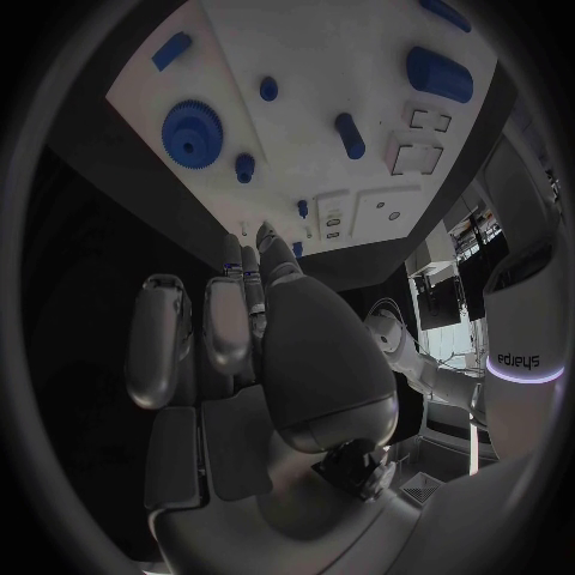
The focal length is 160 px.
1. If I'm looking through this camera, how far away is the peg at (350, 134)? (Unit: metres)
0.101 m
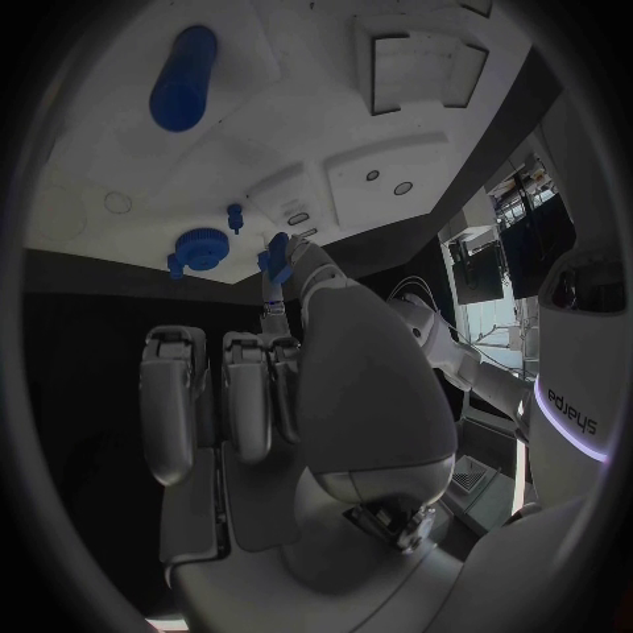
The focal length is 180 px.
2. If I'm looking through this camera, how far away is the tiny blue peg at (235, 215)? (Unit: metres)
0.139 m
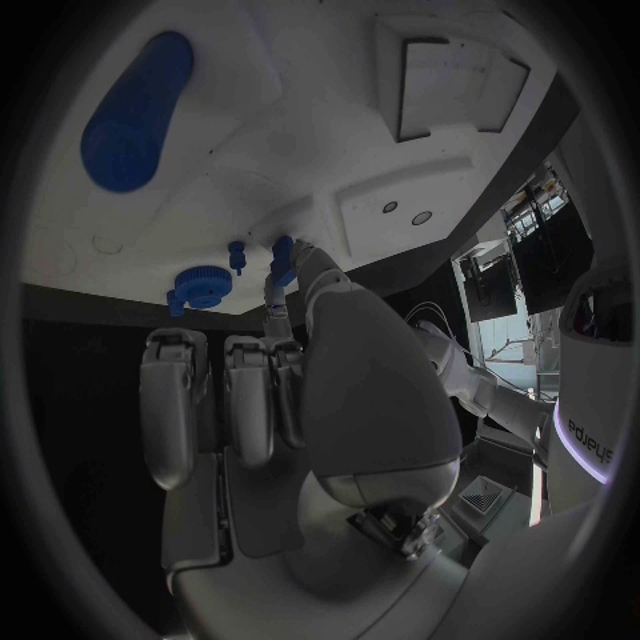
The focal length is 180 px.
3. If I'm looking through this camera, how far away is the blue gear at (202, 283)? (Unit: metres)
0.145 m
